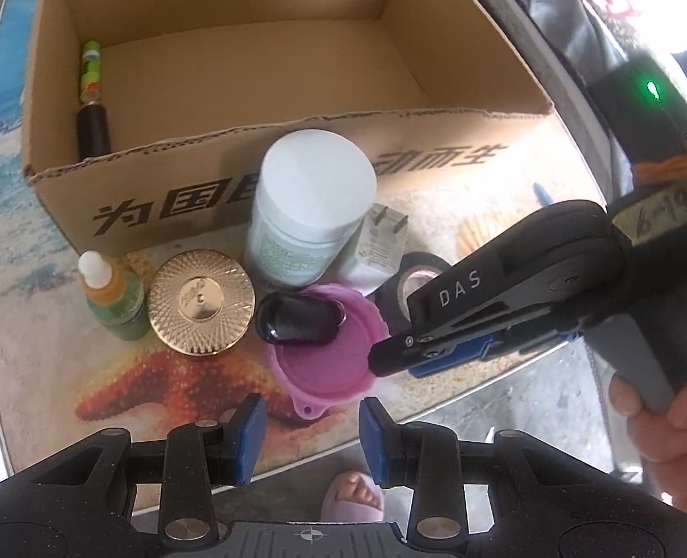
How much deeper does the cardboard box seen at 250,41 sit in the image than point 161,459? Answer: About 243 mm.
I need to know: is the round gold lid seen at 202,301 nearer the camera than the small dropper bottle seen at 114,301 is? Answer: no
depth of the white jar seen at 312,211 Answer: Estimated at 172 mm.
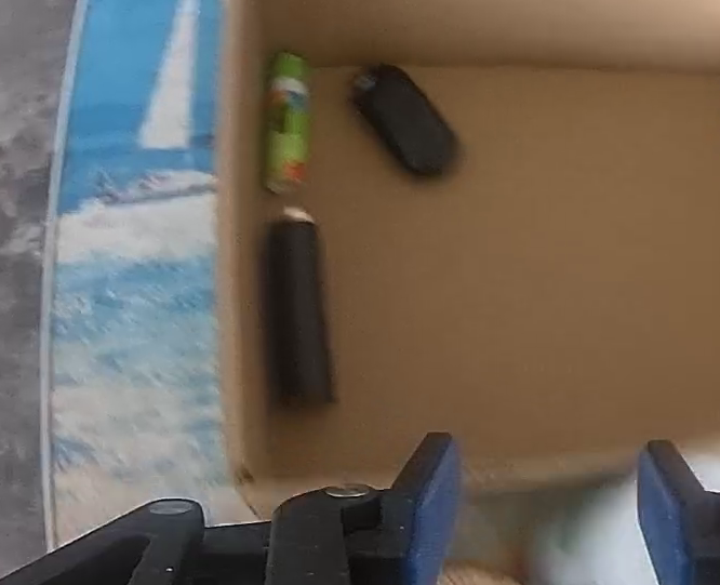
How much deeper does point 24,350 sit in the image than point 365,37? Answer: About 434 mm.
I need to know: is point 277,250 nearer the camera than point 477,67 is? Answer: yes
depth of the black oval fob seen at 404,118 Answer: Estimated at 350 mm.
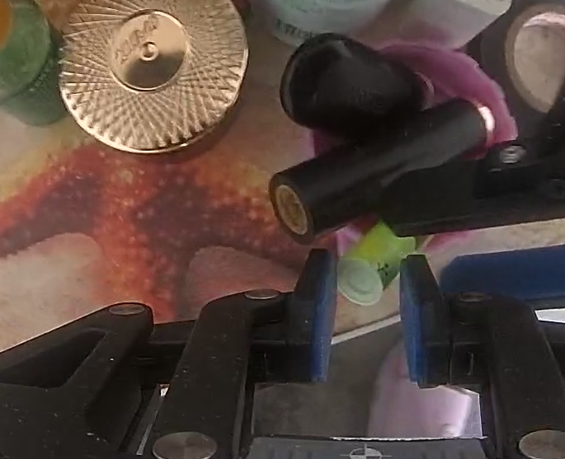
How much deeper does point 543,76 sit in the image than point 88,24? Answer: About 55 mm.
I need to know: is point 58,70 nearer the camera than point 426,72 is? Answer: yes
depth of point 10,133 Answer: Estimated at 207 mm.
